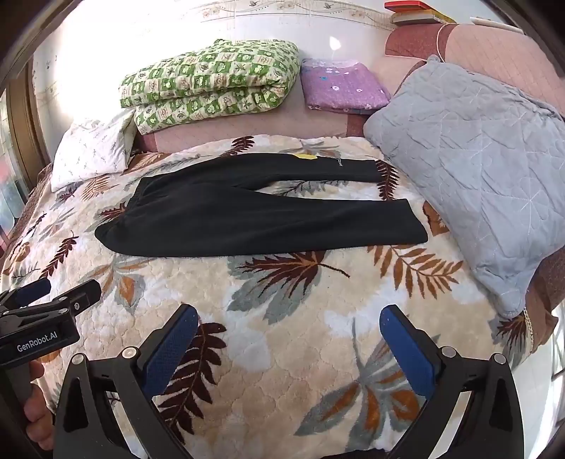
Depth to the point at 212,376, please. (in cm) Approximately 16.9 cm.
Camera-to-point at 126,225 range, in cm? Approximately 30.4 cm.
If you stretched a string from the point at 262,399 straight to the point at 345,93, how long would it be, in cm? Approximately 71.8 cm.
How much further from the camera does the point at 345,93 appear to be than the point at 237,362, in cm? Approximately 34.1 cm.
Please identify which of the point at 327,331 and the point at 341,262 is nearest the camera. The point at 327,331.
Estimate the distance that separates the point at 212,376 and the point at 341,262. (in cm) Approximately 20.0 cm.
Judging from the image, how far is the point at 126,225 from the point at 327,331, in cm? Approximately 36.0 cm.
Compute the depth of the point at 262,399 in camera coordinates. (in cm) Approximately 15.7 cm.
